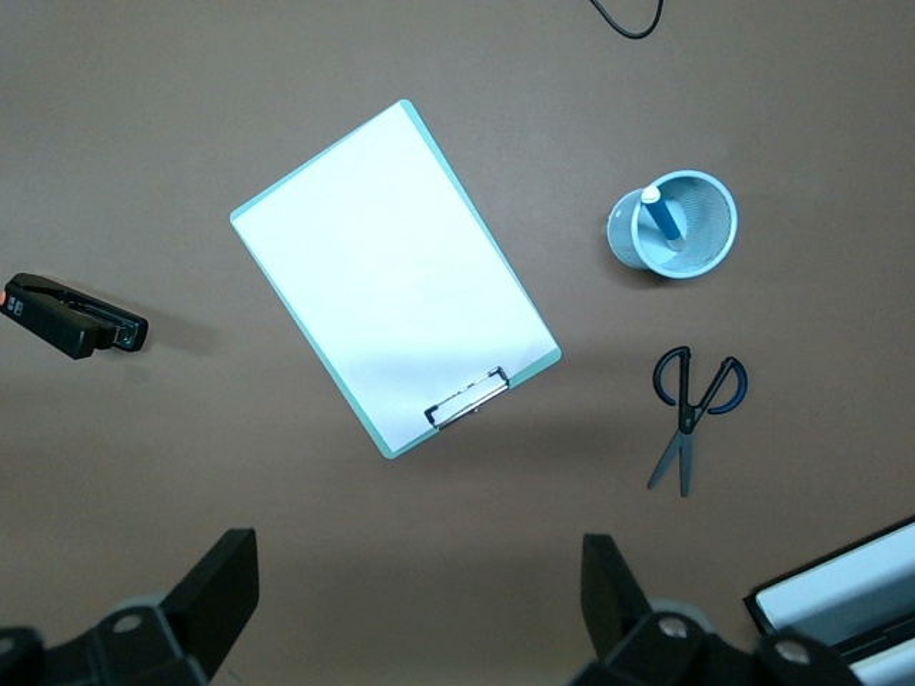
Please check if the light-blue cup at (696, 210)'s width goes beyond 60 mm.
Yes.
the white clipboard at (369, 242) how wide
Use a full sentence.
The true width of the white clipboard at (369, 242) is 222 mm.
